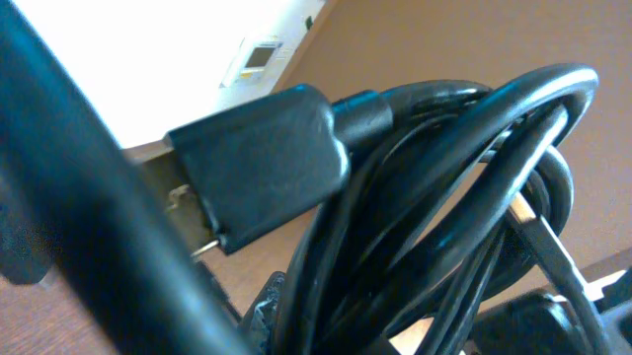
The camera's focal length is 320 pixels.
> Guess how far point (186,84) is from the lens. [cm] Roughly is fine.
59 centimeters
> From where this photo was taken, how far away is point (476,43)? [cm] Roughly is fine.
66 centimeters
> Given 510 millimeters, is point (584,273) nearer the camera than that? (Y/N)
N
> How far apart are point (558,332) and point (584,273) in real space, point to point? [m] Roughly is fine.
0.71 meters
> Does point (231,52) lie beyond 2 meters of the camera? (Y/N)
N
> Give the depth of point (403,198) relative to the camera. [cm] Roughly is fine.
7 centimeters
